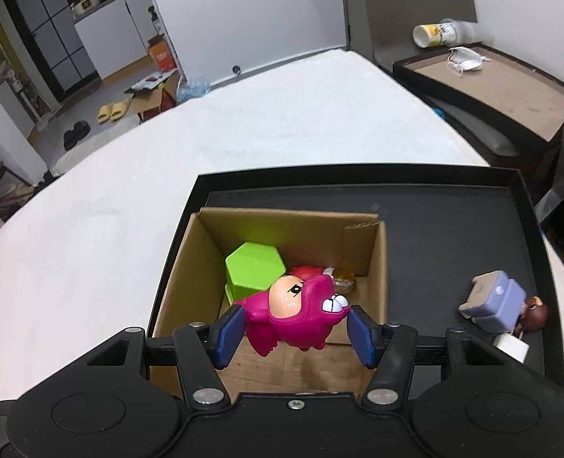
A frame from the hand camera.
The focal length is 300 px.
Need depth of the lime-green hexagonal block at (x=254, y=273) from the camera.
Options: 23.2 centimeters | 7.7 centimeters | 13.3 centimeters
23.2 centimeters
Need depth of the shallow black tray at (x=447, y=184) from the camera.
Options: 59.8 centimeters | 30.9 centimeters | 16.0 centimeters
30.9 centimeters
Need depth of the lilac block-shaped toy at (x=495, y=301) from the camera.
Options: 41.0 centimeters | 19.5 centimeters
19.5 centimeters
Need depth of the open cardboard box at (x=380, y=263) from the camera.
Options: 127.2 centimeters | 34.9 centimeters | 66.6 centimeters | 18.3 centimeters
18.3 centimeters
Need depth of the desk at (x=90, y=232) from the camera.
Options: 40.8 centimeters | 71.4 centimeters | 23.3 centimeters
40.8 centimeters
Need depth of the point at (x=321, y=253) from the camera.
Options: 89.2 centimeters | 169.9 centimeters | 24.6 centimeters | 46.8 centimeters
24.6 centimeters
